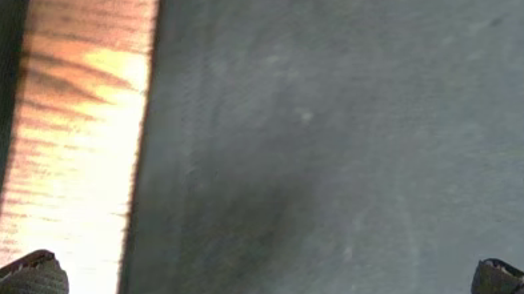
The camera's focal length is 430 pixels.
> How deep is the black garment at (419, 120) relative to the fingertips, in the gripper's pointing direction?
8.1 centimetres
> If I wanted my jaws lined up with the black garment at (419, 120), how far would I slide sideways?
right 6.0 centimetres
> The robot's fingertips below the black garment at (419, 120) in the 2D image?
yes
